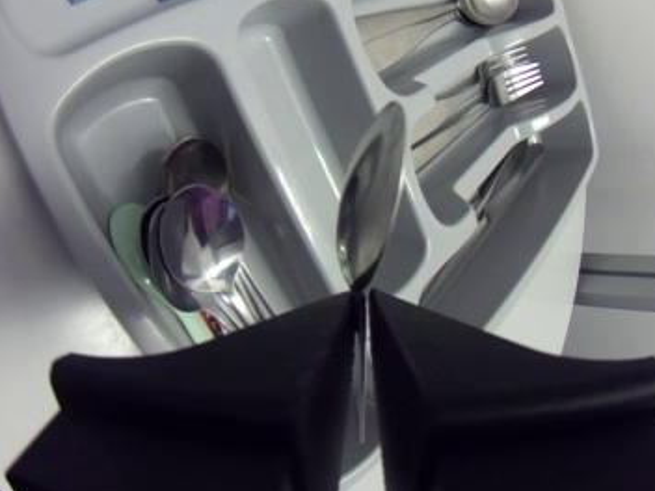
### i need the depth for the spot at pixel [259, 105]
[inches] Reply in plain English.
Estimated at 5.2in.

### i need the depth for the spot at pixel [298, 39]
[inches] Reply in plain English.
Estimated at 6.1in.

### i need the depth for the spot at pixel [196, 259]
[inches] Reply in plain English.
Estimated at 4.9in.

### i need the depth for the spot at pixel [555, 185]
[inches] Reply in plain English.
Estimated at 11.7in.

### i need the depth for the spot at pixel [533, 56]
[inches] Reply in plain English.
Estimated at 11.4in.

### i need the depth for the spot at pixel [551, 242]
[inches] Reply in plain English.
Estimated at 10.2in.

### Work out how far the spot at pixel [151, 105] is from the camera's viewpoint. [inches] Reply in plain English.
5.6in.

